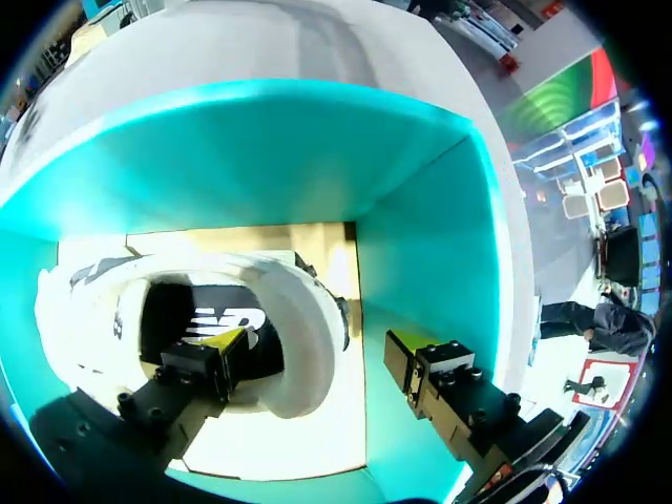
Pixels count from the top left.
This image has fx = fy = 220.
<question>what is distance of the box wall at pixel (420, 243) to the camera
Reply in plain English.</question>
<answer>Seen from the camera, the box wall at pixel (420, 243) lies at a depth of 0.102 metres.</answer>
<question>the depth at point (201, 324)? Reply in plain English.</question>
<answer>In this image, the depth of point (201, 324) is roughly 0.115 metres.</answer>
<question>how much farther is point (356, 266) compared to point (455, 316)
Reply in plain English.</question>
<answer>The distance from the camera to point (356, 266) minus the distance to point (455, 316) comes out to 0.110 metres.</answer>
